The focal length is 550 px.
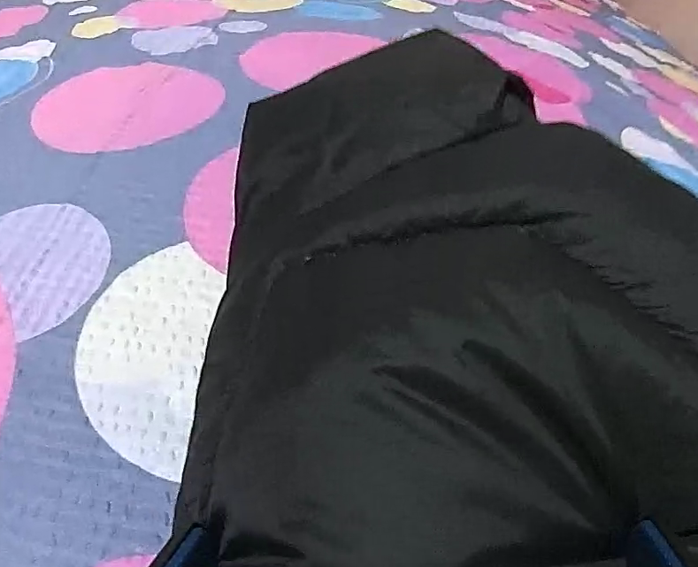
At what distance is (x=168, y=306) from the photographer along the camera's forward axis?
0.212 metres

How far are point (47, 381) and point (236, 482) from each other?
11.8 cm

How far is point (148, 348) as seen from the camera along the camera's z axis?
19.6 cm

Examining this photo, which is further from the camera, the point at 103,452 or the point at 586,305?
the point at 103,452

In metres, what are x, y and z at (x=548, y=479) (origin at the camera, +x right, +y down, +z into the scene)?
(0.037, 0.036, 0.092)

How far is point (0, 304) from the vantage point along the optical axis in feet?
0.651

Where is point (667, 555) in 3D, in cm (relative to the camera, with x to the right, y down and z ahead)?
(5.7, 4.8, 7.7)

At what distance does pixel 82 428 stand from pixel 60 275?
79mm

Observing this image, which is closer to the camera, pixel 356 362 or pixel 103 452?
pixel 356 362

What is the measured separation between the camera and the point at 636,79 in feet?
2.008

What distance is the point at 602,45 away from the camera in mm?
718

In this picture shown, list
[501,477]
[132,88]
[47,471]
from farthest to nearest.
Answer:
[132,88]
[47,471]
[501,477]

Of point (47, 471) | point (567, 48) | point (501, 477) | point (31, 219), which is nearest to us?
point (501, 477)

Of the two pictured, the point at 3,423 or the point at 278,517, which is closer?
the point at 278,517

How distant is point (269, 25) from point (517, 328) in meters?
0.470

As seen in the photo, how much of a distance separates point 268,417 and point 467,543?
46 millimetres

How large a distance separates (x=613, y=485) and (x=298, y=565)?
0.211 feet

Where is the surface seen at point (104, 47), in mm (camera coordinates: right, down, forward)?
(-213, -210, 406)

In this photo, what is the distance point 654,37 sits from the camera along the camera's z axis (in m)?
0.996

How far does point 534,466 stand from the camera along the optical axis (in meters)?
0.093

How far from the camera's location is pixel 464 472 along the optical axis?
9.2 cm

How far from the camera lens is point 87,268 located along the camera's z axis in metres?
0.221
